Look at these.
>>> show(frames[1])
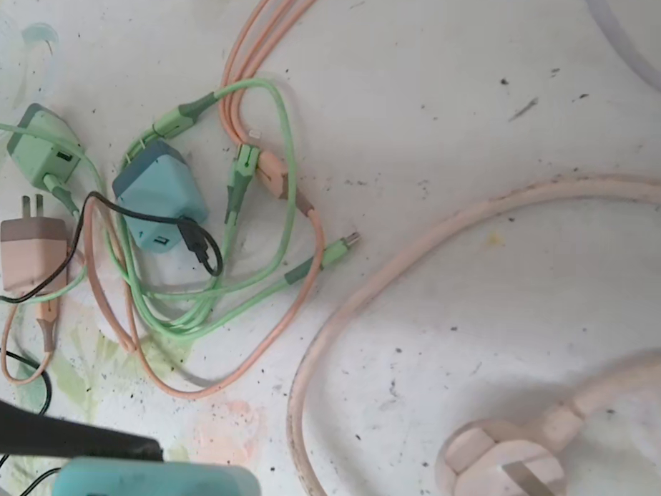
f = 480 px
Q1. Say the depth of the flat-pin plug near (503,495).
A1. 17.1 centimeters

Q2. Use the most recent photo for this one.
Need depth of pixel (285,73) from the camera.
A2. 26.9 centimeters

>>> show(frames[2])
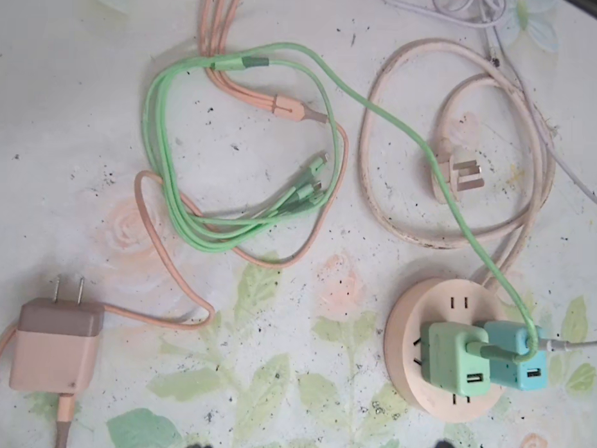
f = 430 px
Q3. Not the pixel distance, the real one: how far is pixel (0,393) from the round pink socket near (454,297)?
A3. 30.7 centimeters

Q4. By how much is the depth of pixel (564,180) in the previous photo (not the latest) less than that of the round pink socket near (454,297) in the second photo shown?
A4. 11.4 centimeters

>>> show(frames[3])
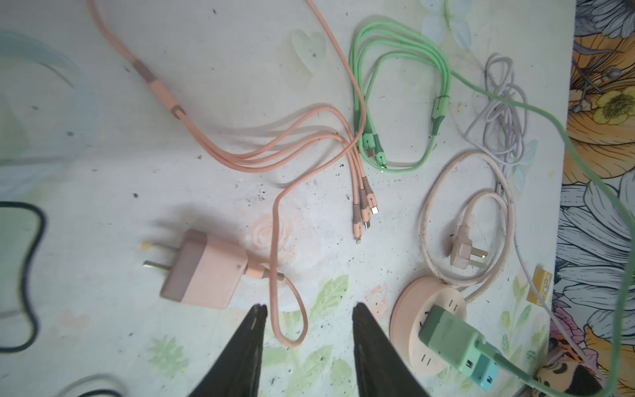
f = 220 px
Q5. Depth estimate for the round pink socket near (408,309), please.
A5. 25.1 centimeters

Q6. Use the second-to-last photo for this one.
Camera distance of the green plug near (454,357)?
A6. 27.6 centimeters

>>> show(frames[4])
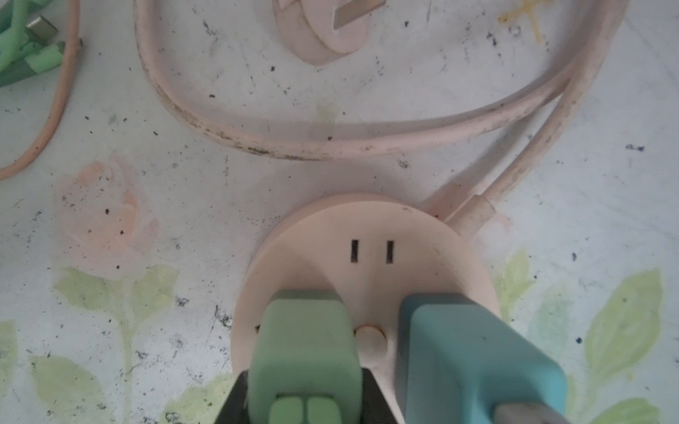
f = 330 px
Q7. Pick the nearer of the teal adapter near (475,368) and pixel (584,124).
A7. the teal adapter near (475,368)

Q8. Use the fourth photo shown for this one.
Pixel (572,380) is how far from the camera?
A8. 17.2 centimeters

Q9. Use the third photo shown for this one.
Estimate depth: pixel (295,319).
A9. 21.4 centimeters

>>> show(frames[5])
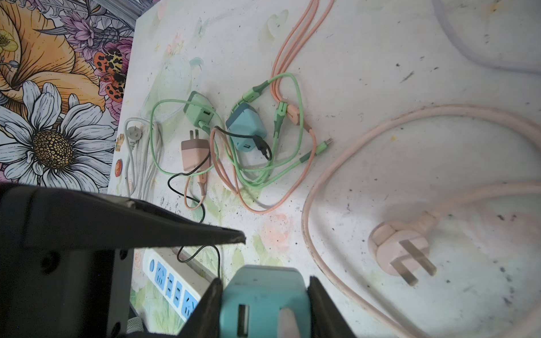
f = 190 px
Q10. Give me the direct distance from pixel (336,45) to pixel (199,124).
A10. 21.9 centimeters

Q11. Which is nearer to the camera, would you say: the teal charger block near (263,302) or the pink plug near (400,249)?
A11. the teal charger block

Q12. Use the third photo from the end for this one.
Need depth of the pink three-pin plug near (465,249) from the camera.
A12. 26.9 centimeters

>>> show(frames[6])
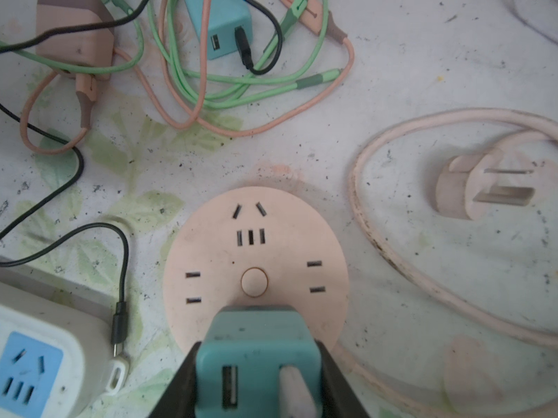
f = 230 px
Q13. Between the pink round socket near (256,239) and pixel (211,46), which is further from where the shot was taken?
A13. pixel (211,46)

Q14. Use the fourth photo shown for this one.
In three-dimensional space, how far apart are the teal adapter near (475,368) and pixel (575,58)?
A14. 12.8 centimeters

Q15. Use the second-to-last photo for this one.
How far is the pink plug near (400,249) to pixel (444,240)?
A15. 3.9 centimeters

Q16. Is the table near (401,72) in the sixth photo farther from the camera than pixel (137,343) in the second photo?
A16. no

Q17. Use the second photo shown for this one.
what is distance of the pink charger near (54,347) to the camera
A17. 25.5 centimeters

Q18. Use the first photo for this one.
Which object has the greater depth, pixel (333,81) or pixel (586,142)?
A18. pixel (333,81)

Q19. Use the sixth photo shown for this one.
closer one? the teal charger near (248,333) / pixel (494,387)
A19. the teal charger near (248,333)

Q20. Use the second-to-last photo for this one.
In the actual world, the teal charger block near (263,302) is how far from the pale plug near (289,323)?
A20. 1.2 centimeters

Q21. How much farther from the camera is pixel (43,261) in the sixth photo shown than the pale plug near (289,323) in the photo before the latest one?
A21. 8.1 centimeters

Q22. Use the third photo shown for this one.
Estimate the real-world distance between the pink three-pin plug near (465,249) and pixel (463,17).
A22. 26.4 centimeters

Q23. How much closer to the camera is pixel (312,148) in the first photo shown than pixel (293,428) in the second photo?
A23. 6.0 centimeters

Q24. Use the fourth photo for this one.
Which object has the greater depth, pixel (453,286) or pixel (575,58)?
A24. pixel (575,58)

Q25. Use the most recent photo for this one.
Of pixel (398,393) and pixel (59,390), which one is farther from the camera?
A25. pixel (398,393)

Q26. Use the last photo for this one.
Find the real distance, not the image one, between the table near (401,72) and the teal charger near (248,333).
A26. 20.0 centimeters

